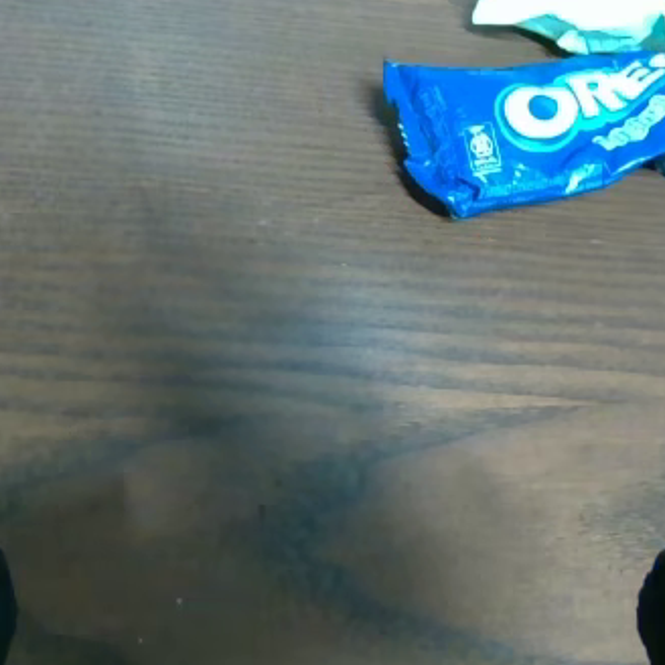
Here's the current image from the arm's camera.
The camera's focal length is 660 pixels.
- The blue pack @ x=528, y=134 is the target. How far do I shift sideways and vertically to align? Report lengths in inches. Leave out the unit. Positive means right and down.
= (3, -2)
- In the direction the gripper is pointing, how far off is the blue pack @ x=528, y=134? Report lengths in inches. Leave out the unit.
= 6
